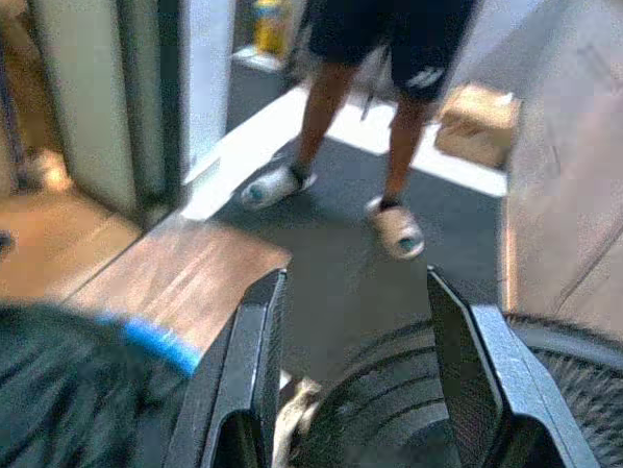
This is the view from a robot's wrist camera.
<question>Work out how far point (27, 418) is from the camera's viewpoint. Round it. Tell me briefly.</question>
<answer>The camera is 0.25 m from point (27, 418).</answer>
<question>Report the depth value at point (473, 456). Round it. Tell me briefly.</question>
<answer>Point (473, 456) sits about 0.08 m away.</answer>
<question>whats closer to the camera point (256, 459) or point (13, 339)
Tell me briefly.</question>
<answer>point (256, 459)</answer>
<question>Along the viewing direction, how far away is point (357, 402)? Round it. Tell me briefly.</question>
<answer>Point (357, 402) sits about 0.36 m away.</answer>
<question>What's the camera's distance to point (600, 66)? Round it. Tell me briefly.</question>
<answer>Depth: 1.14 m.</answer>
